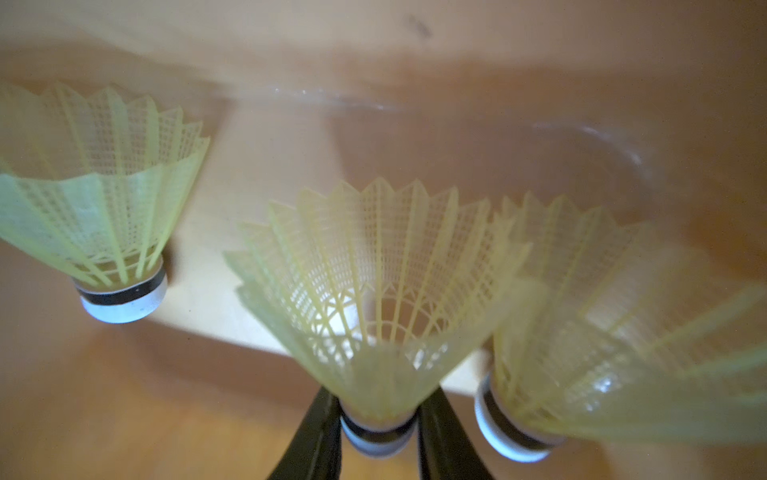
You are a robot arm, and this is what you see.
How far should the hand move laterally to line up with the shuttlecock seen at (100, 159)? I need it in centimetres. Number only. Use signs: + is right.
-11.4
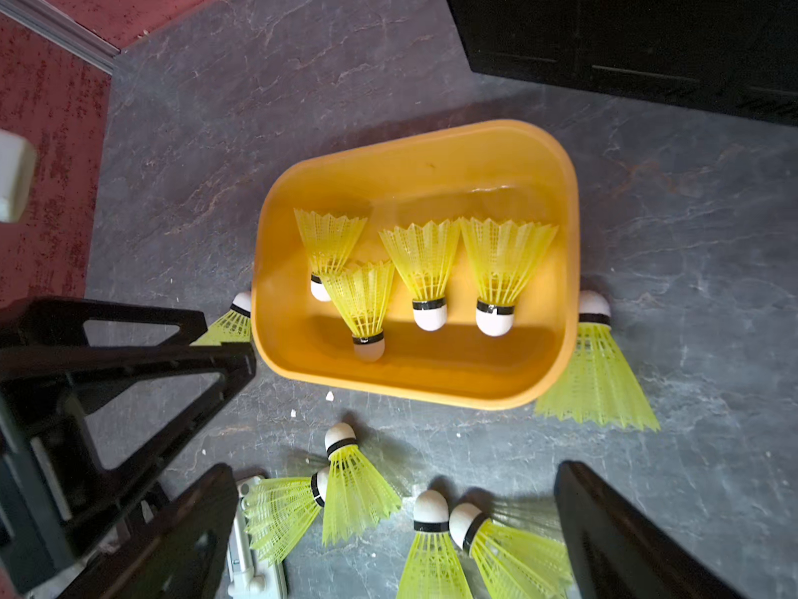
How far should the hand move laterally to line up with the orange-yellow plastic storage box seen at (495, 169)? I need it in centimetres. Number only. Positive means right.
+7.3
